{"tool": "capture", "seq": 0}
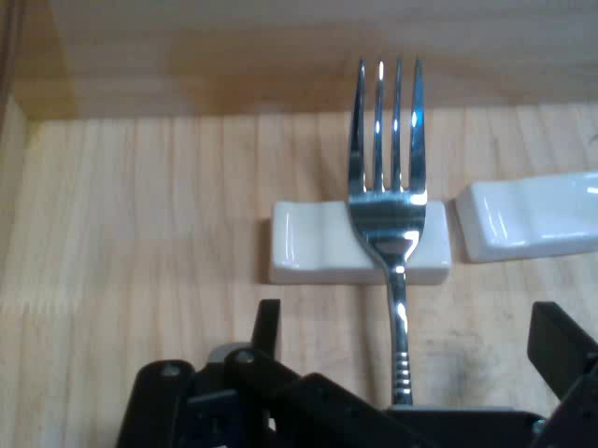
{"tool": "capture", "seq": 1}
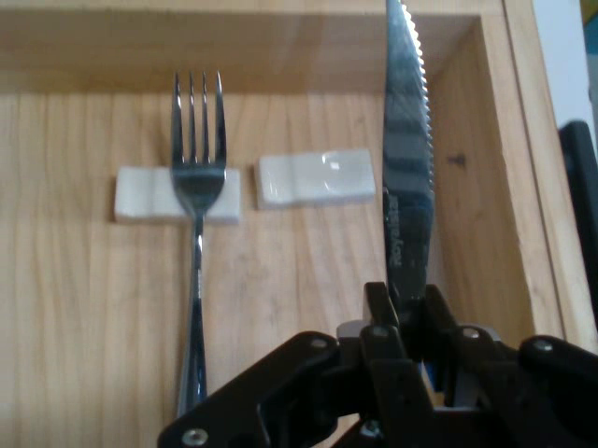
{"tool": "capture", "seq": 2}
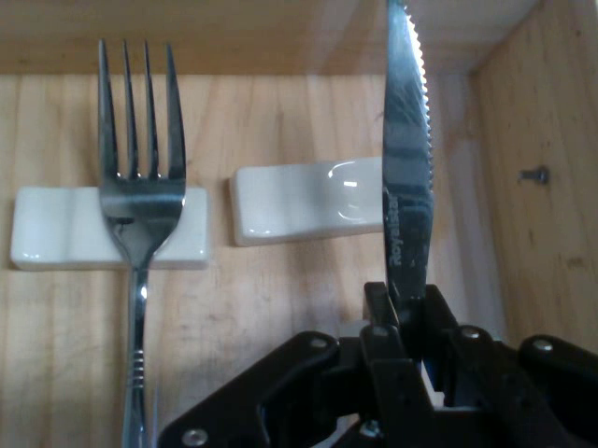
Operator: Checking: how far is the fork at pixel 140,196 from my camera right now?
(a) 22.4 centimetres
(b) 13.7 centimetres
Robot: (a)
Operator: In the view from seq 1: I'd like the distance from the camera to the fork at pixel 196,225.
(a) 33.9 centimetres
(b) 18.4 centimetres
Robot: (a)
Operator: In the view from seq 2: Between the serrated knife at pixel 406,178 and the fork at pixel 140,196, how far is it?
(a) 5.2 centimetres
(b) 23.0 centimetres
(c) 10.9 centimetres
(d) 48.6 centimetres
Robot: (c)
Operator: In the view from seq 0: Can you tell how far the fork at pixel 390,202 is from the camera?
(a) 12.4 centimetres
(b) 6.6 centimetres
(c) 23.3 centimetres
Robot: (c)
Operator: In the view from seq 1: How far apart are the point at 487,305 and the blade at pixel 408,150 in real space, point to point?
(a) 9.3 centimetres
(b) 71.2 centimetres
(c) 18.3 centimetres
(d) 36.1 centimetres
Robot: (c)
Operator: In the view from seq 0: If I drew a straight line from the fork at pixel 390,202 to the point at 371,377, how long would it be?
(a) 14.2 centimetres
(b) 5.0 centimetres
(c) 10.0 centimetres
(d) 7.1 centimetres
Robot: (d)
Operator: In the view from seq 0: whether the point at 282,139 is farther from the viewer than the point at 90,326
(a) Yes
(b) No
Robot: (a)
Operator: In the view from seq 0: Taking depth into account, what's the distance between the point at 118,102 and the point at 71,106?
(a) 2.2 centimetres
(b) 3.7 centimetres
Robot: (a)
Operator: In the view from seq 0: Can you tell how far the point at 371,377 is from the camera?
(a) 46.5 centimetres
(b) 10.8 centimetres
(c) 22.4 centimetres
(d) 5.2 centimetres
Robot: (c)
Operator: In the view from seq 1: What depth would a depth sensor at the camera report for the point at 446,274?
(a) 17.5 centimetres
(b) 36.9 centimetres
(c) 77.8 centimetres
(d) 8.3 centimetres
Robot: (b)
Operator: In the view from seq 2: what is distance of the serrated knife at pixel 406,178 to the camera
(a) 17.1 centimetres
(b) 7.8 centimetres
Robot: (a)
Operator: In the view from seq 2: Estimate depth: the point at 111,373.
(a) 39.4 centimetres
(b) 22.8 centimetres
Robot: (b)
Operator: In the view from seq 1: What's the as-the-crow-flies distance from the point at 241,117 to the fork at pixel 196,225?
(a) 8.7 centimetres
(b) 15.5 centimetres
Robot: (a)
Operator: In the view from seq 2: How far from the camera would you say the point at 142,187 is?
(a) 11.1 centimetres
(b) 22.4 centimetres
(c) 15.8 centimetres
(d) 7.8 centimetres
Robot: (b)
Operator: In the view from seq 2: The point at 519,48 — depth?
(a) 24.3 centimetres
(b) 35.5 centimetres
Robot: (a)
